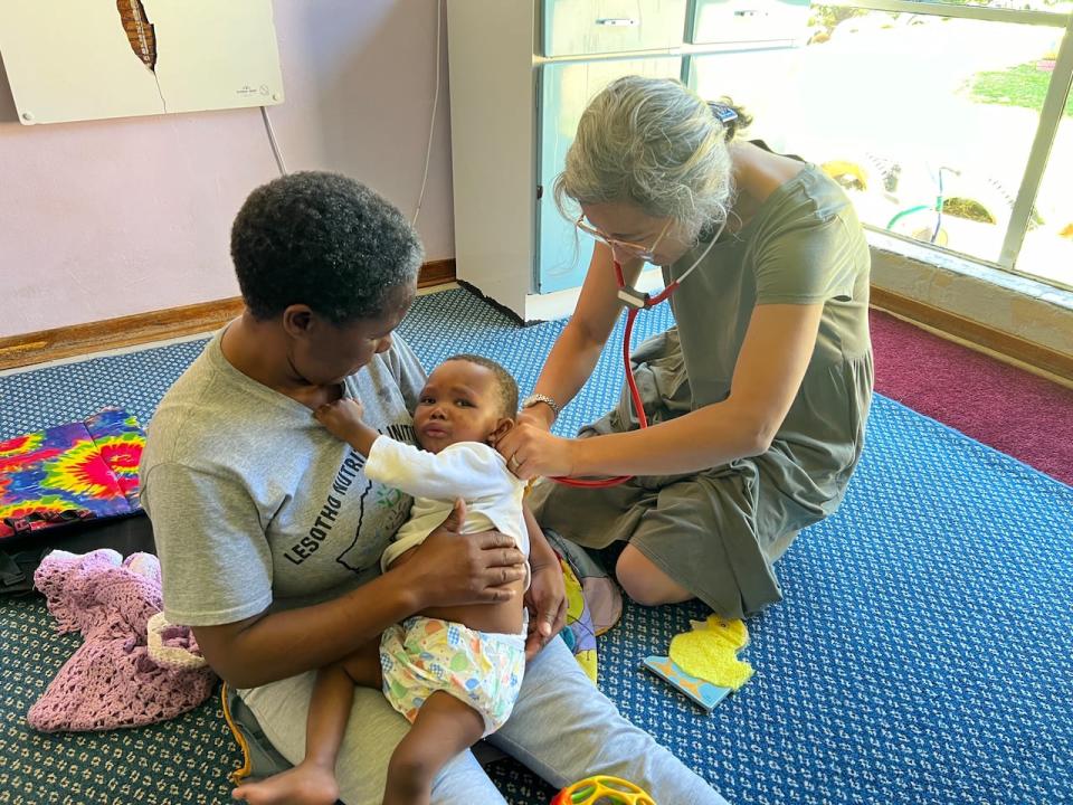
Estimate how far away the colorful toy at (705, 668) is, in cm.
153.2
